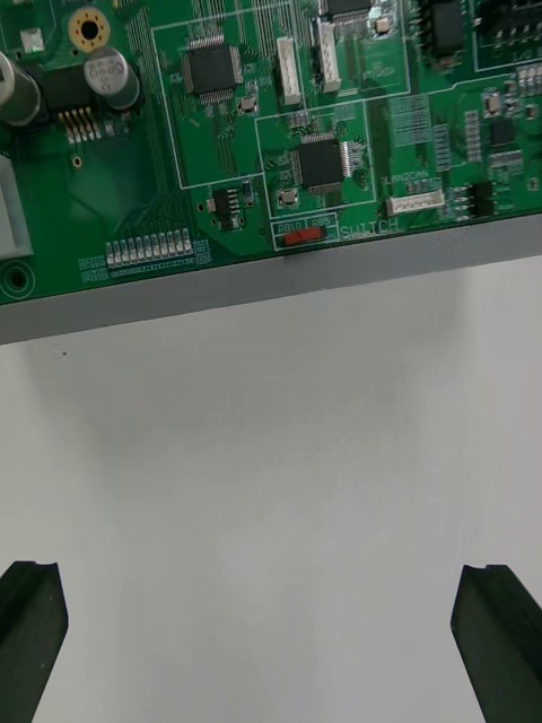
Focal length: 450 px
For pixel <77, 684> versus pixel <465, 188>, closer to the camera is pixel <465, 188>.
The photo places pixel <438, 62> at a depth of ten centimetres.
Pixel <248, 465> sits twenty-eight centimetres from the camera.
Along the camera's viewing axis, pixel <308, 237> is eleven centimetres out.
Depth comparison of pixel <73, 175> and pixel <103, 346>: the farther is pixel <103, 346>.
